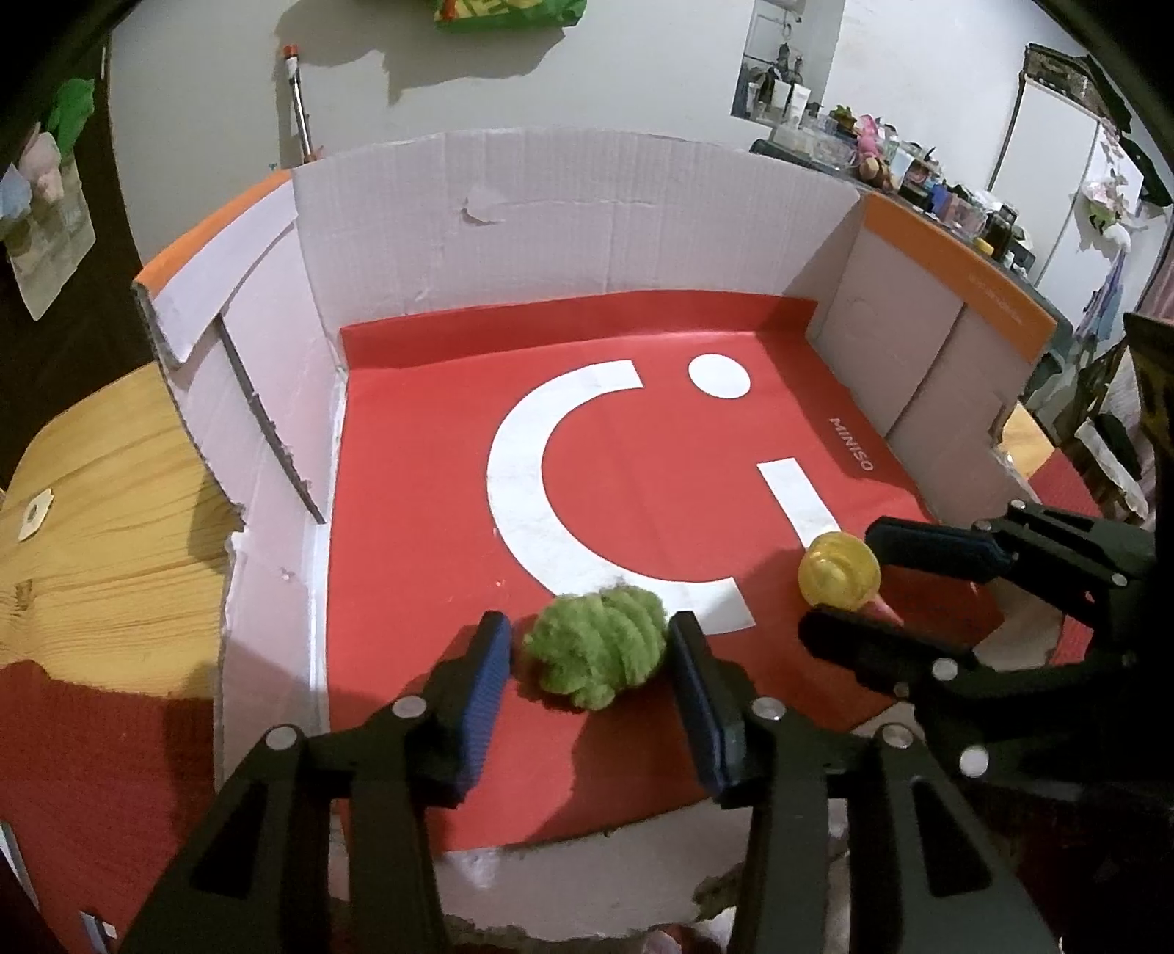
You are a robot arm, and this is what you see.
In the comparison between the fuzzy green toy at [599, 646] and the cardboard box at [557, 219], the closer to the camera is the fuzzy green toy.
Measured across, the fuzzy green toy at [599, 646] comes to 3.7 centimeters.
